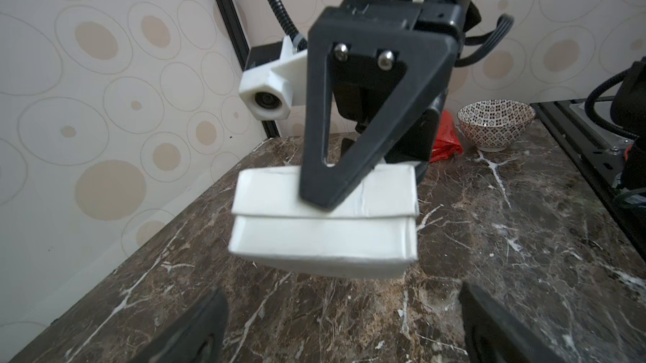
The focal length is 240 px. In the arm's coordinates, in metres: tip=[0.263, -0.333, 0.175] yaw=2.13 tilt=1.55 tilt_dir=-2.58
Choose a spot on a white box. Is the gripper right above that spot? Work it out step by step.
White box: pixel (321, 245)
Where the gripper would land: (343, 297)
Error right in the image ≈ -0.005 m
Error up in the image ≈ 0.008 m
Image right, in the arm's axes = (cos(yaw), sin(yaw)) = (cos(2.13), sin(2.13)) = (-0.531, 0.848)
Image up, in the arm's axes = (-sin(yaw), cos(yaw)) = (-0.848, -0.531)
Move = error right × image right + error up × image up = -0.005 × (-0.531, 0.848) + 0.008 × (-0.848, -0.531) = (-0.004, -0.008) m
Target = tip + move = (0.263, -0.333) + (-0.004, -0.008) = (0.259, -0.341) m
Distance to move = √((-0.004)² + (-0.008)²) = 0.009 m
Lined up (within 0.02 m)? 0.009 < 0.02, so yes
